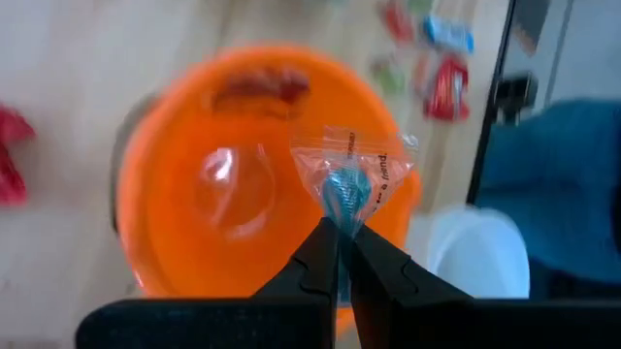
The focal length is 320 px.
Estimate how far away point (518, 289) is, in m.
0.32
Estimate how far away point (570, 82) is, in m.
2.32
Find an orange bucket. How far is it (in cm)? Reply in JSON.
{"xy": [216, 222], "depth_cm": 27.3}
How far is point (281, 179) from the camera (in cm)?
29.3
